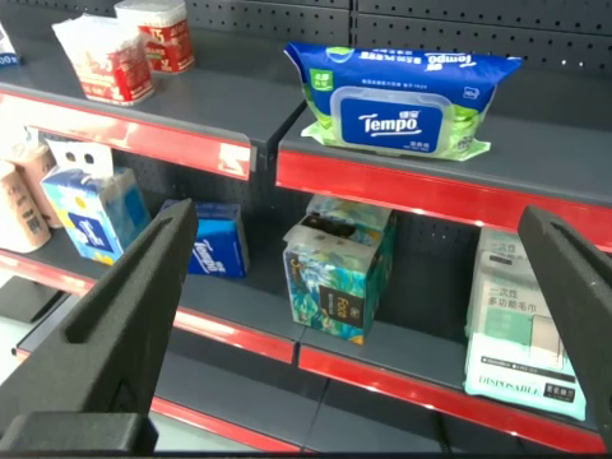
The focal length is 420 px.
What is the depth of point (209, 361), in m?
1.009
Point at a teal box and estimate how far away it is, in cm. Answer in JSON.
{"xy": [98, 205], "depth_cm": 68.6}
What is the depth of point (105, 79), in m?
0.473
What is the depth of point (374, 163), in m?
0.410
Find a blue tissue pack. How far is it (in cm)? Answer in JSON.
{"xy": [221, 249], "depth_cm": 72.2}
